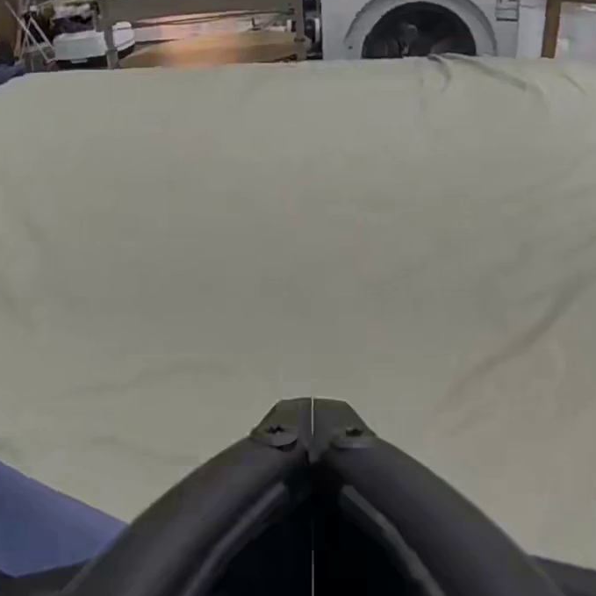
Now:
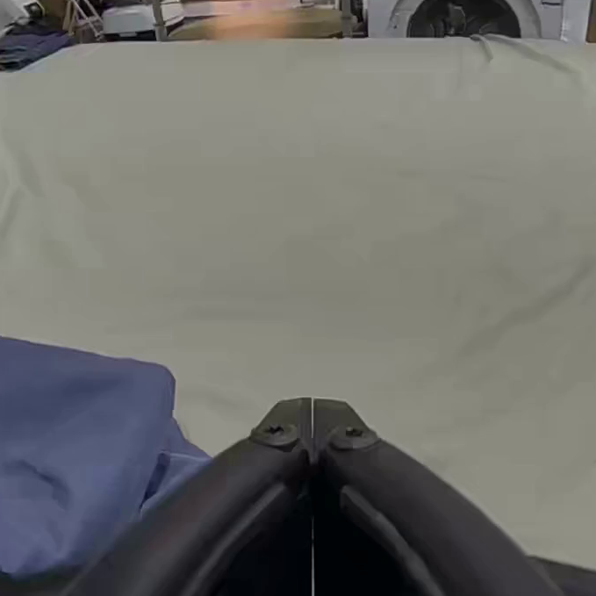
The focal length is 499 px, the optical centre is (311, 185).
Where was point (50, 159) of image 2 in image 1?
[4, 196]
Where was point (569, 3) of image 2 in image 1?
[523, 17]
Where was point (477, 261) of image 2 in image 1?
[457, 292]
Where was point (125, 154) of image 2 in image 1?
[82, 190]
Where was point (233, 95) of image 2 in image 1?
[190, 124]
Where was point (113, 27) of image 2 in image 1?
[64, 54]
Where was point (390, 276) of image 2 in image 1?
[368, 313]
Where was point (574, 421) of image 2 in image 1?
[572, 454]
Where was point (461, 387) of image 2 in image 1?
[453, 428]
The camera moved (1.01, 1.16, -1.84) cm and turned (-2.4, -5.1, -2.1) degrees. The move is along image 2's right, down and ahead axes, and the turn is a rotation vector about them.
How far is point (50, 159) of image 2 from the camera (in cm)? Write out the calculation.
In image 1: (4, 196)
Lens distortion: too large to triangulate
Estimated depth ≈ 58.2 cm
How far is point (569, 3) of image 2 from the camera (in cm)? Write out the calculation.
In image 1: (523, 17)
Lens distortion: too large to triangulate
Estimated depth ≈ 133.8 cm
